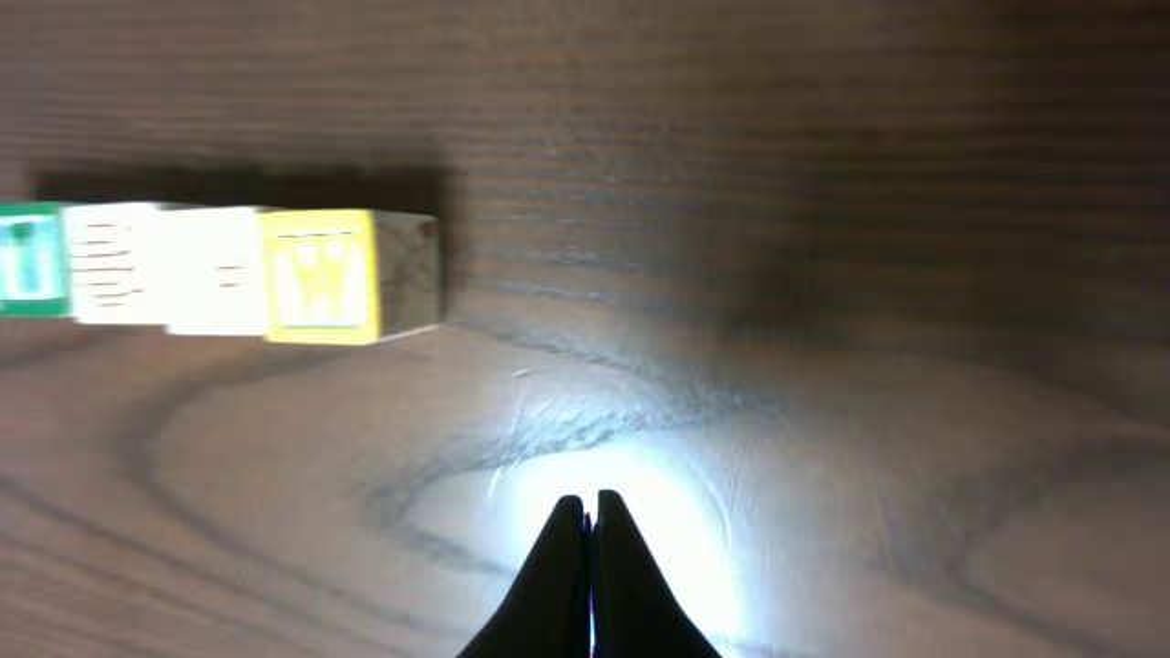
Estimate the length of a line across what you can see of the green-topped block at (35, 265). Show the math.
Real size ≈ 2.9 cm
Edge pixels: (35, 203), (35, 317)
Size in the image = 317 - 203 = 114 px
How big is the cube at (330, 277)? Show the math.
Real size ≈ 3.9 cm
Edge pixels: (267, 277), (437, 277)
Size in the image = 437 - 267 = 170 px
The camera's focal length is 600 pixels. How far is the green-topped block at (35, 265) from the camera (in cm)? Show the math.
Distance = focal length * real size / size in the image = 600 * 2.9 / 114 = 15.3 cm
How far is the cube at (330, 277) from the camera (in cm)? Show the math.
Distance = focal length * real size / size in the image = 600 * 3.9 / 170 = 13.8 cm
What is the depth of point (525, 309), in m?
0.151
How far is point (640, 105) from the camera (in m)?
0.137
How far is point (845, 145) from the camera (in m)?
0.127
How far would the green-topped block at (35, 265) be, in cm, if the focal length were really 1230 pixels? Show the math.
Distance = focal length * real size / size in the image = 1230 * 2.9 / 114 = 31.3 cm
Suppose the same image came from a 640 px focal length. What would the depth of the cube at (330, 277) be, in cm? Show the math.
Distance = focal length * real size / size in the image = 640 * 3.9 / 170 = 14.7 cm
